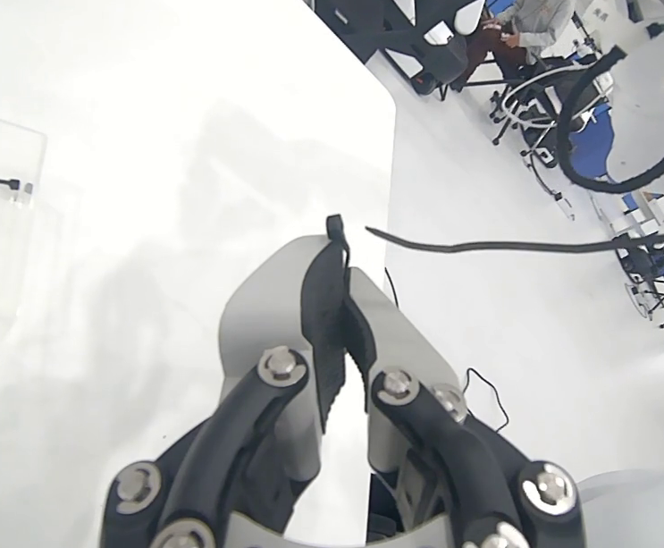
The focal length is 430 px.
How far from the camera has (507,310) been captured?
2418 mm

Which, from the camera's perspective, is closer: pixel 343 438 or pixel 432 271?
pixel 343 438

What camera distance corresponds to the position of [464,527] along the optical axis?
0.062 m

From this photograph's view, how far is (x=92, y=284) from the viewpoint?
22.2cm

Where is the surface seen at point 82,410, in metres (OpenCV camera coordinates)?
(-0.114, 0.063, 0.195)

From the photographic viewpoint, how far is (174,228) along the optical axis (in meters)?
0.272

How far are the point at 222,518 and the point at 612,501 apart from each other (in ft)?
1.521

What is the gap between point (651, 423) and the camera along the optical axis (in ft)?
10.374

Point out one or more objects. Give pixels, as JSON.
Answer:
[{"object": "strap", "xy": [502, 245]}]

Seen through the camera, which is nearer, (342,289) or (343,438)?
(342,289)

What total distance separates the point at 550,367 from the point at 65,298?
2707 millimetres

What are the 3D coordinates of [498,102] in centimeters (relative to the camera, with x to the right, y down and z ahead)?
(156.1, -161.4, 394.1)

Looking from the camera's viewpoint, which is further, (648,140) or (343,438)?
(343,438)

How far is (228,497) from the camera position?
0.069 metres

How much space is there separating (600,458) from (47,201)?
297.1 cm

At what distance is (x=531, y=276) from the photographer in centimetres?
284.3

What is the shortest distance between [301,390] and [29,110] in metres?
0.256

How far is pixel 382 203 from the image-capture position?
47.6 centimetres
